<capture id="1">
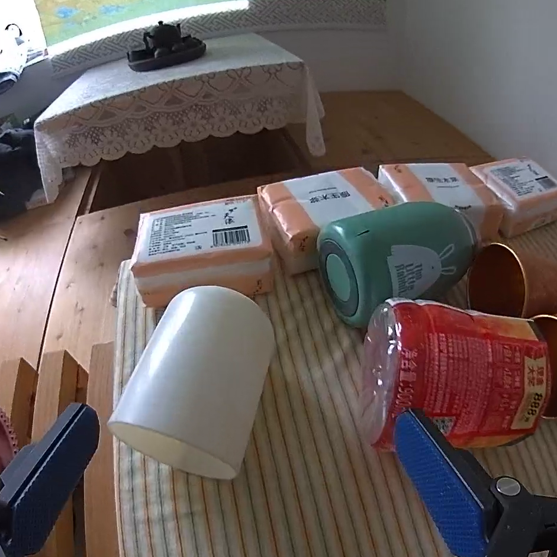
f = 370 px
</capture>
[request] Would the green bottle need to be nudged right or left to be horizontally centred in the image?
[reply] left
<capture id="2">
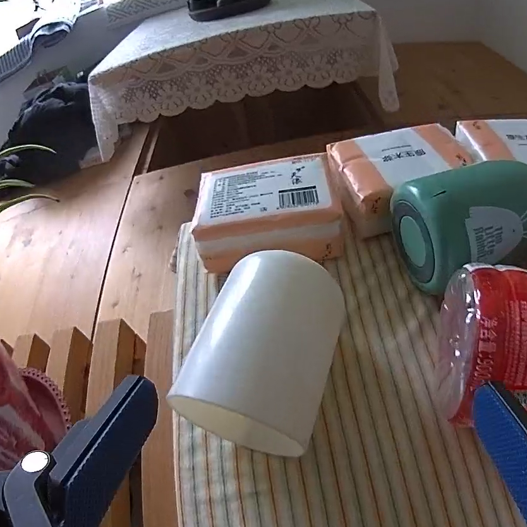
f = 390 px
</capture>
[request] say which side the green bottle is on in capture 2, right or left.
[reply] right
